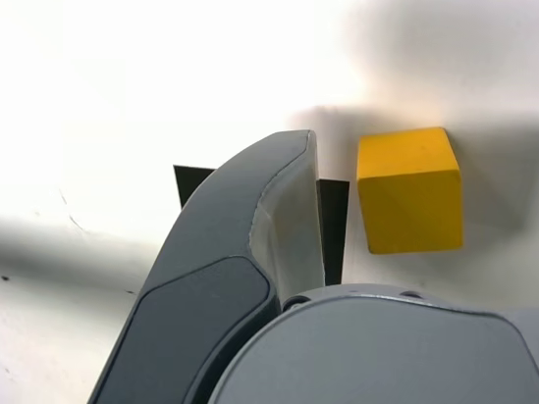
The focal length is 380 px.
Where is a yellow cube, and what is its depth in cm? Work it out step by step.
Location: (408, 173)
Edge pixels: (359, 195), (461, 187)
Apparent size = sqrt((461 - 359)**2 + (195 - 187)**2) = 102 px
Physical size ~ 3.8 cm
Distance = focal length * physical size / apparent size = 380 * 3.8 / 102 = 14.2 cm
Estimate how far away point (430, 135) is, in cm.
17.0
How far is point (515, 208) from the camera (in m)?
0.194
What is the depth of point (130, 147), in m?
0.209
